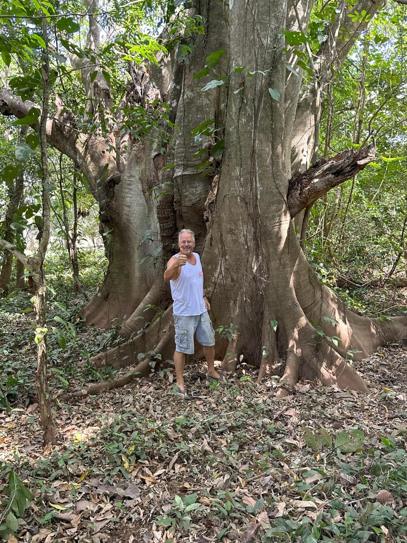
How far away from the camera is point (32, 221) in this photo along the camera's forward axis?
333 cm

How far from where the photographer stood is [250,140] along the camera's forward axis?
13.9 feet

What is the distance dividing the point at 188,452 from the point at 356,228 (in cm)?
559

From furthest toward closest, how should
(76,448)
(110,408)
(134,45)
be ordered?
(134,45) → (110,408) → (76,448)

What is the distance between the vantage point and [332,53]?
5641 mm

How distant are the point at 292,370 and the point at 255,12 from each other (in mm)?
3614

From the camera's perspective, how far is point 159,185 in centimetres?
504

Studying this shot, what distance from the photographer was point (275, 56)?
4152 millimetres

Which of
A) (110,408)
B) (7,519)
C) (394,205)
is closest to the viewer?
(7,519)

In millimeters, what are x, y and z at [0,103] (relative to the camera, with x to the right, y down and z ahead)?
(-2787, -2307, 5641)

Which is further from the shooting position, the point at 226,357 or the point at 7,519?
the point at 226,357

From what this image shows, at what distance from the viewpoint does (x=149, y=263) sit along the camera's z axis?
19.0 ft

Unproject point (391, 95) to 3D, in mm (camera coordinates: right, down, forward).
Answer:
(2871, -2675, 6266)

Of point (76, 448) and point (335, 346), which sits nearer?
point (76, 448)

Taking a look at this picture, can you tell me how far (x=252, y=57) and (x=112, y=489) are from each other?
4.03 meters

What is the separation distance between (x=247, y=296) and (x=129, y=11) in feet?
22.6

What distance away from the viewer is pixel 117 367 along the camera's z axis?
4809mm

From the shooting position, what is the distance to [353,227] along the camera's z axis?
7.32m

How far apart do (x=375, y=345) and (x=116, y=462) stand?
3.68 metres

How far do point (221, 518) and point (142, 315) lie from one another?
3132 mm

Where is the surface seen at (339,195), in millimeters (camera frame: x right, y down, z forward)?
(2260, -1267, 6832)

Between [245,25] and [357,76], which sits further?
[357,76]

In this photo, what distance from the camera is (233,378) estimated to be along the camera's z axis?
4227mm
